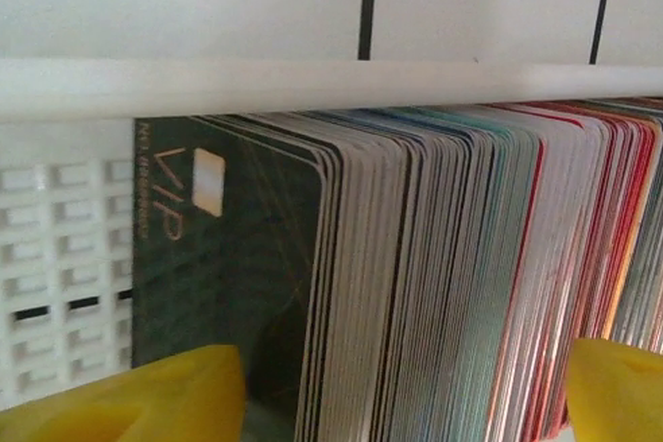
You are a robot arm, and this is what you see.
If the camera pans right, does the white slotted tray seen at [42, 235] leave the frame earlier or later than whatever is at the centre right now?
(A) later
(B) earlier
B

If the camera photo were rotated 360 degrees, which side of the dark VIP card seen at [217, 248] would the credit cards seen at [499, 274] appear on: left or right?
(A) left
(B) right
B

